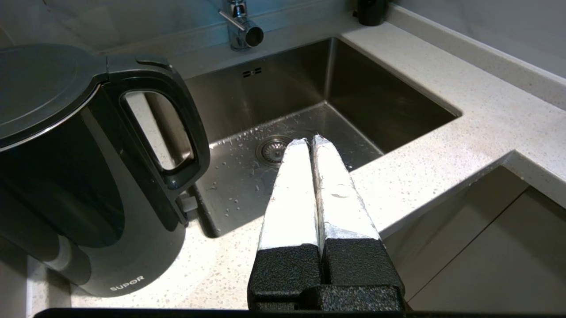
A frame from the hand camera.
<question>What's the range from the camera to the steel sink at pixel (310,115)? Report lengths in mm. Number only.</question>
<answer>855</answer>
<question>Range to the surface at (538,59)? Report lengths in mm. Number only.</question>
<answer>545</answer>
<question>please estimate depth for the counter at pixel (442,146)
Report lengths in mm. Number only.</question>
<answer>465</answer>
